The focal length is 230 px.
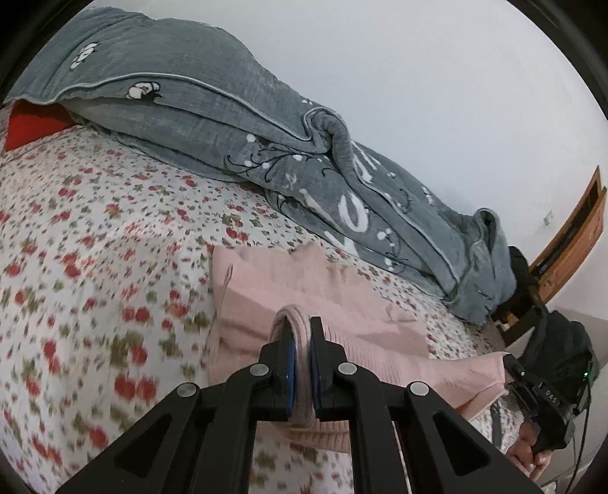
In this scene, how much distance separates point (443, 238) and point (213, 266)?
23.78 inches

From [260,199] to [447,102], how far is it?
746 mm

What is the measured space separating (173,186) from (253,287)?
0.261m

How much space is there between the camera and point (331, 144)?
0.469 m

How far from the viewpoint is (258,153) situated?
16.15 inches

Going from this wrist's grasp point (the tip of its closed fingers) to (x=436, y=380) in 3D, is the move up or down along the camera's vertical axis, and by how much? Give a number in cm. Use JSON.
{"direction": "down", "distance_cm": 6.1}

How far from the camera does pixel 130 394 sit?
139mm

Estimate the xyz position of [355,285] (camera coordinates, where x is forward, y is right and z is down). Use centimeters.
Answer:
(43.7, 10.5, 4.1)

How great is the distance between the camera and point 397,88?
55.2cm

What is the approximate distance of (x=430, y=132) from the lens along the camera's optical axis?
638mm

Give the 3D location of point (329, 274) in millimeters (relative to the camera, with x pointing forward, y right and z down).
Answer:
(412, 53, 20)

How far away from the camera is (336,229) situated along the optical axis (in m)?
0.513

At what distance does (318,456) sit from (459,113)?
1.015 metres

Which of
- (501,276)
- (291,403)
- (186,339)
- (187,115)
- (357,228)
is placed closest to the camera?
(291,403)

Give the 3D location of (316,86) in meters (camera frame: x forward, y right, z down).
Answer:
(0.569, 0.051, -0.549)

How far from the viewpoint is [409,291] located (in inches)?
22.26

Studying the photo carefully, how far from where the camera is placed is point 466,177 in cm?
72.6

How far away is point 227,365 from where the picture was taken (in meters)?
0.211

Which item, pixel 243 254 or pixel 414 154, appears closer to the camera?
pixel 243 254

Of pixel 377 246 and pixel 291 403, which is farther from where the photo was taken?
pixel 377 246

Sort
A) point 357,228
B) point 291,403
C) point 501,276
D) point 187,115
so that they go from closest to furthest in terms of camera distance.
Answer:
point 291,403 < point 187,115 < point 357,228 < point 501,276

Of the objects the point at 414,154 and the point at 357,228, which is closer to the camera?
the point at 357,228

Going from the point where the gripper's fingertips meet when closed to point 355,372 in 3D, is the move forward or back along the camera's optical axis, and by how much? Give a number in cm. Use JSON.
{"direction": "back", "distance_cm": 5.5}

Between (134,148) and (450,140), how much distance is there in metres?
0.978

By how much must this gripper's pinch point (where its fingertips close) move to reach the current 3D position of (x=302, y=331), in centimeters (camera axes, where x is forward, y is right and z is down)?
(-2.1, 0.2, -0.2)

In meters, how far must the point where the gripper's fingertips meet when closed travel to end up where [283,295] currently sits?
0.172

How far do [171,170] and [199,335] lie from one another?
35.1cm
